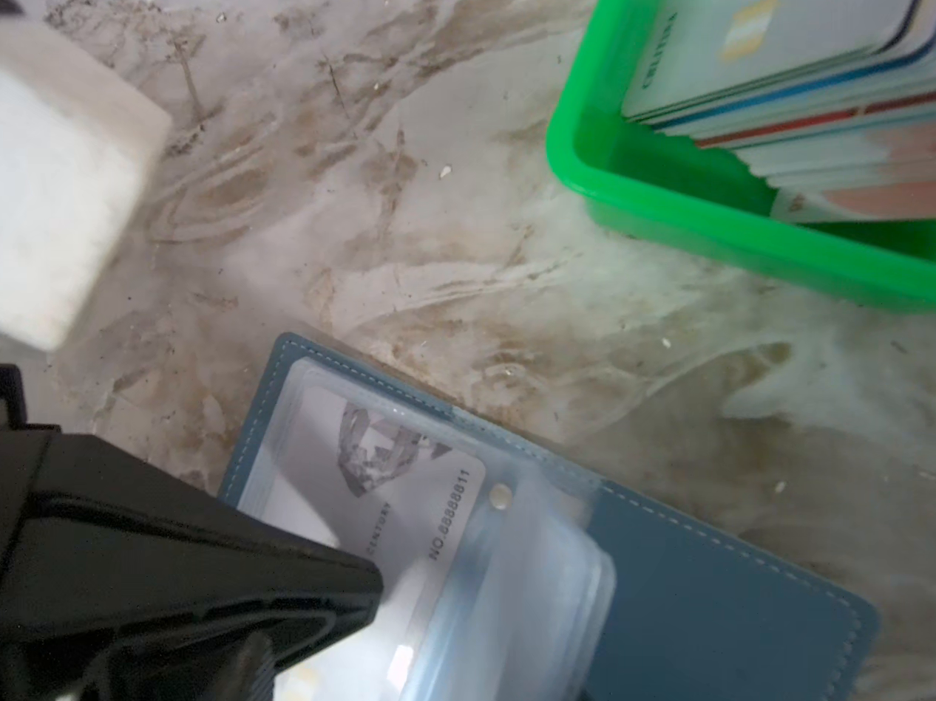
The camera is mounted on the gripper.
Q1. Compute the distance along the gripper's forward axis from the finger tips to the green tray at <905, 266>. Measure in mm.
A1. The green tray at <905, 266> is 20mm ahead.

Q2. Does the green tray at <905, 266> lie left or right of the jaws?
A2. It's right for the green tray at <905, 266>.

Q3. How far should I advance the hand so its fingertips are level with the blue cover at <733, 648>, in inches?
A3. 0.6in along the approach axis.

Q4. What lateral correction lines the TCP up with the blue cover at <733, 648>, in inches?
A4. 3.1in to the right or so.

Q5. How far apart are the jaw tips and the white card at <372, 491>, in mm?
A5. It measures 56mm.

